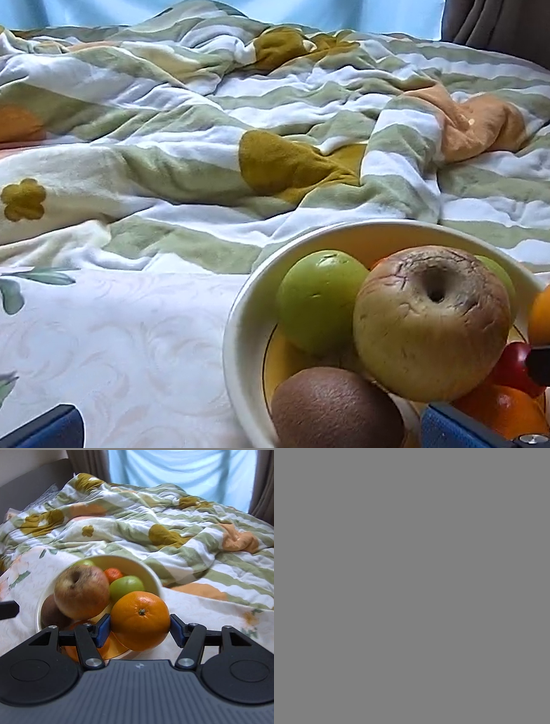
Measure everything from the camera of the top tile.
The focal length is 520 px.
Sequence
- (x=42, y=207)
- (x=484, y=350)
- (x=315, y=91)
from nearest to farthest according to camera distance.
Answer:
(x=484, y=350)
(x=42, y=207)
(x=315, y=91)

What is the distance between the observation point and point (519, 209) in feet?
2.309

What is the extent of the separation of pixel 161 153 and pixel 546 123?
0.688 meters

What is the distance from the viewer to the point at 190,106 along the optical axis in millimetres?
786

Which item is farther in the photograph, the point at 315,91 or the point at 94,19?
the point at 94,19

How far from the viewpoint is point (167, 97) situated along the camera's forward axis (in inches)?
32.03

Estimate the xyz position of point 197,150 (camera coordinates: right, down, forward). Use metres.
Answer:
(-0.102, -0.098, 0.690)

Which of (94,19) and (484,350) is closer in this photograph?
(484,350)

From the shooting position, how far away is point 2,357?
0.891 feet

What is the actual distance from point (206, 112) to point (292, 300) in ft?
1.789

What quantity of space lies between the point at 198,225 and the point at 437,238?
1.252 feet

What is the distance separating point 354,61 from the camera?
3.215 ft

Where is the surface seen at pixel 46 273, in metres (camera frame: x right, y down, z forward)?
(-0.157, 0.031, 0.337)

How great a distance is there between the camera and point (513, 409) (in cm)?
20.0

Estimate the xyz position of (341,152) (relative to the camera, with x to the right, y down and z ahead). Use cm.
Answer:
(9.7, -10.7, 76.9)

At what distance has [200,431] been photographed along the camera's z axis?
9.58 inches

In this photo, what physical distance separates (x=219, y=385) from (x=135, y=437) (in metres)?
0.053

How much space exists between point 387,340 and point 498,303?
51mm

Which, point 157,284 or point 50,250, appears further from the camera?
point 50,250

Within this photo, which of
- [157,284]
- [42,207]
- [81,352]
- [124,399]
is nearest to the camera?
[124,399]

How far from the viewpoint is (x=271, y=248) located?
1.868 ft

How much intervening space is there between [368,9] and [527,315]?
4.166 feet

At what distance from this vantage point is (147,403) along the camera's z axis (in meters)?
0.255
